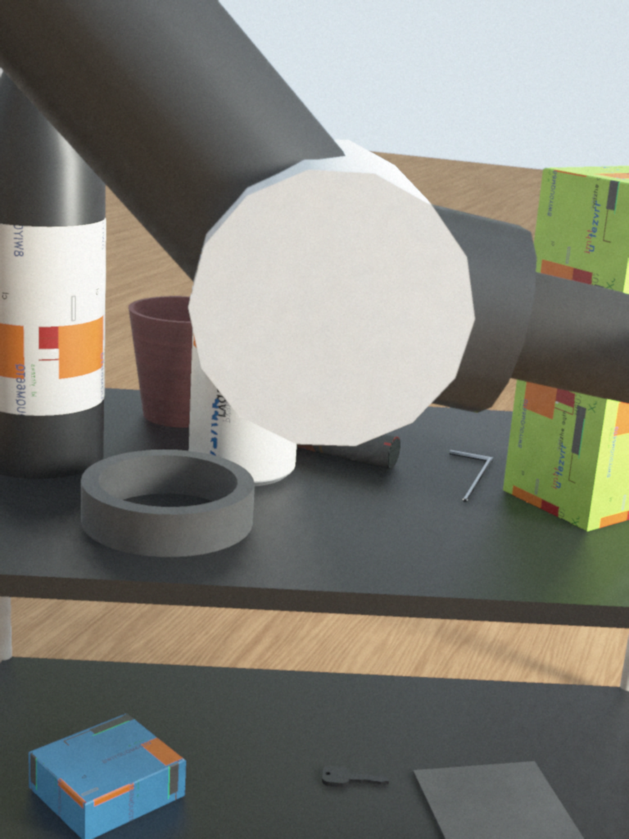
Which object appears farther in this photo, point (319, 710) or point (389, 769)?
point (319, 710)

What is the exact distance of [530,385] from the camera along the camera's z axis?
699 mm

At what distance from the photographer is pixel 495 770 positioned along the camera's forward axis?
0.837 metres

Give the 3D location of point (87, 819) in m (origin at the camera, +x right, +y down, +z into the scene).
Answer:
(-0.142, 0.250, 0.738)

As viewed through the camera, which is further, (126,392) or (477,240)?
(126,392)

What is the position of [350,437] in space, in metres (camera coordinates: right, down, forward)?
(0.013, 0.006, 0.410)

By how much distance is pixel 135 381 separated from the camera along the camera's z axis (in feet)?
5.585

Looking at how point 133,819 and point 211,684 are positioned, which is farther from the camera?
point 211,684

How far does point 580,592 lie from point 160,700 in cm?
41.0

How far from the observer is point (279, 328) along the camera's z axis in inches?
15.59

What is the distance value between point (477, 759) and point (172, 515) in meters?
0.370

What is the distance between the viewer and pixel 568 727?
90.2 centimetres

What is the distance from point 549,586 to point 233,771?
320 mm

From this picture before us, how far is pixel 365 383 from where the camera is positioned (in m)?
0.404

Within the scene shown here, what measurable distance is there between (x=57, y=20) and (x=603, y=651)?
0.813m

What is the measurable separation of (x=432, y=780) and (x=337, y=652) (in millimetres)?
205

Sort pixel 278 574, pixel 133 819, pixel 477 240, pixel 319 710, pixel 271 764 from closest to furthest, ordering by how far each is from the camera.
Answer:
pixel 477 240, pixel 278 574, pixel 133 819, pixel 271 764, pixel 319 710

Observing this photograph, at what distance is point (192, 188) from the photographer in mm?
399

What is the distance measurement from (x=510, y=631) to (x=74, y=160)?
0.617 m

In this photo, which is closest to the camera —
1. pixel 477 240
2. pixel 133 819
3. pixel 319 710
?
pixel 477 240

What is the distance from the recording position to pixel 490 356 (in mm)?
423

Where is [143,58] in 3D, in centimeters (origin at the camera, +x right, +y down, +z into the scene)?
(-5.6, -11.8, 38.6)

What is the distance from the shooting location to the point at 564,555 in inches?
25.41
